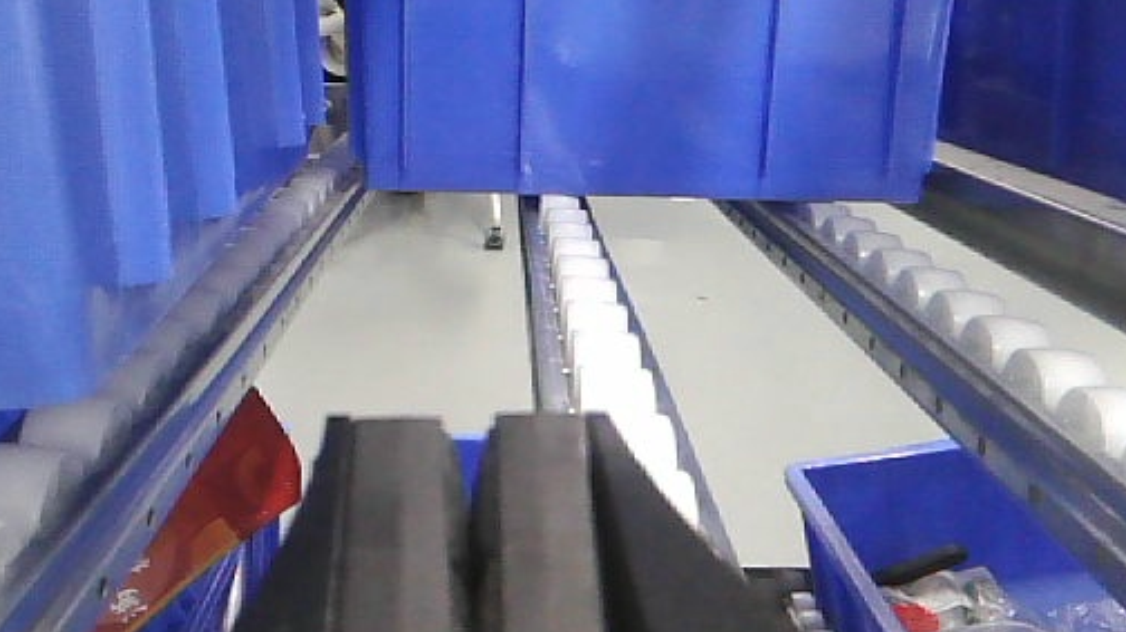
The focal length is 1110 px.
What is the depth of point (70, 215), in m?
0.245
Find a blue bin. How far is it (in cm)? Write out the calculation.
Position in the image: (729, 41)
Edge pixels: (348, 32), (943, 44)
Span in pixels = sqrt((943 - 348)^2 + (44 - 32)^2) = 595 px
True span ≈ 32.0 cm
Depth = focal length * true span / span in pixels = 1110 * 32.0 / 595 = 59.7 cm
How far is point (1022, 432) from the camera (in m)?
0.339
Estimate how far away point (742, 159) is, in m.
0.621
